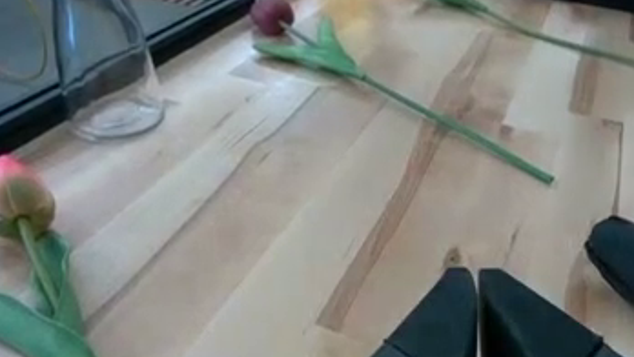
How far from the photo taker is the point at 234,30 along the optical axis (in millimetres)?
561

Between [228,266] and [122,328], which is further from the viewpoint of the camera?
[228,266]

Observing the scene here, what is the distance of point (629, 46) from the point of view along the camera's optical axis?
0.540m

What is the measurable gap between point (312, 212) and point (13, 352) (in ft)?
0.498

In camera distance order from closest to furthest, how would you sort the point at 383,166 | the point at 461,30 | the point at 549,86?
1. the point at 383,166
2. the point at 549,86
3. the point at 461,30

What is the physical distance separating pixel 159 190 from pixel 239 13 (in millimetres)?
278

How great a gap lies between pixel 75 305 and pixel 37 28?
2814 millimetres

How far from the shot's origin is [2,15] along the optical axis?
2.919 m

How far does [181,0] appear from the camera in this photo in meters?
3.099

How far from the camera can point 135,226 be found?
335mm

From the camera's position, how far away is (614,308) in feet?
0.884

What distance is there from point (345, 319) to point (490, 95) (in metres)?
0.257

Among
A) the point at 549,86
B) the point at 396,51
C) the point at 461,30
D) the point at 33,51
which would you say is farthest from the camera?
the point at 33,51

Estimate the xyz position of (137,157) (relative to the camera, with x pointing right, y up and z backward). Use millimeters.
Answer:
(-108, 13, -390)

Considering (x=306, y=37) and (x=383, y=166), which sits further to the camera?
(x=306, y=37)

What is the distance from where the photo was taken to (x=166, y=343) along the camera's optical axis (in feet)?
0.880

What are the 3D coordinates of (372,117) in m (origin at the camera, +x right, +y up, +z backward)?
(0.041, 0.044, -0.427)

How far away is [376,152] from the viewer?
1.280 ft

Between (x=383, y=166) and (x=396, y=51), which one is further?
(x=396, y=51)

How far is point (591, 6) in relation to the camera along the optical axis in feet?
2.078

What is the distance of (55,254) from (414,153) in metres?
0.211

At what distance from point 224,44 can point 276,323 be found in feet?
1.055

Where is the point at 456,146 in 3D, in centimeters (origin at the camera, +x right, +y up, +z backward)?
(9.5, 2.2, -39.5)
